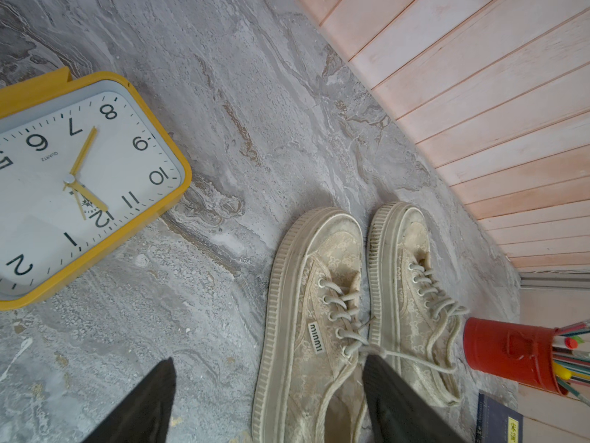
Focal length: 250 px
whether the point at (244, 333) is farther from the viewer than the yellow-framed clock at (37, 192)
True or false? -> true
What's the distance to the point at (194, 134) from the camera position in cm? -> approx. 24.0 cm
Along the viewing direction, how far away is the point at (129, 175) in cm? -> approx. 17.6 cm
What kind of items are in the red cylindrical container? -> Thin, colourful pens or pencils
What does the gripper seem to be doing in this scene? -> Reaching for a shoe
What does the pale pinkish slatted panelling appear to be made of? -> The panelling appears to be made of wood.
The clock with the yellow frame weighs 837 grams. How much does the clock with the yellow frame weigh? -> The clock weighs 837 grams.
